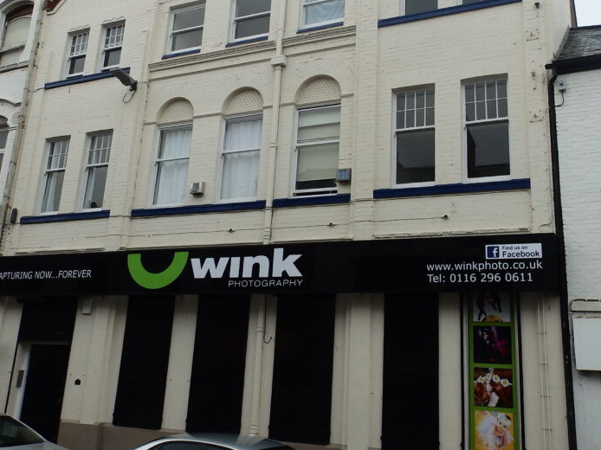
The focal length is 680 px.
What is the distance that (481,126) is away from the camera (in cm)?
1276

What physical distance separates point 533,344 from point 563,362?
52cm

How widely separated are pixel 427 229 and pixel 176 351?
592cm

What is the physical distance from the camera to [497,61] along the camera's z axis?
41.5 ft

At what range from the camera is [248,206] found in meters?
14.4

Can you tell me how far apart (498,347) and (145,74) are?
10445 mm

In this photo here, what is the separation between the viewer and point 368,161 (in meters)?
13.3

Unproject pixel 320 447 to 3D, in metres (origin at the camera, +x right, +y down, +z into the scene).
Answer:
(0.36, 3.98, 12.61)

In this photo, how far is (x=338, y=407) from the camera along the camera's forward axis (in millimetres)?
12773

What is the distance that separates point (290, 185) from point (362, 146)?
181cm

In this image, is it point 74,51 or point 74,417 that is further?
point 74,51

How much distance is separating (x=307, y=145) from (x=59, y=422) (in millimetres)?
8303

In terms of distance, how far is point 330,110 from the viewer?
14.5 metres

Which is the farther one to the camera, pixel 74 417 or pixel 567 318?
pixel 74 417

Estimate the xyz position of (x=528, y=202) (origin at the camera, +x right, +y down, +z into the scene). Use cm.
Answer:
(394, -40, 1175)

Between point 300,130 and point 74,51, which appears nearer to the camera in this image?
point 300,130

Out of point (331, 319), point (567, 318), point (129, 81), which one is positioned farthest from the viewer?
point (129, 81)

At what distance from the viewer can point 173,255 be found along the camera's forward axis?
47.5 ft

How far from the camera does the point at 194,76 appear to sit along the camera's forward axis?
52.5ft

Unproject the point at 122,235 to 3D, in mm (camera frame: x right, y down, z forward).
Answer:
(-4079, 230, 15567)

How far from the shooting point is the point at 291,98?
14651 mm

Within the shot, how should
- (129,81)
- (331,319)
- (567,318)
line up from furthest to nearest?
(129,81)
(331,319)
(567,318)

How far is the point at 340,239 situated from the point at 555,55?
17.6ft
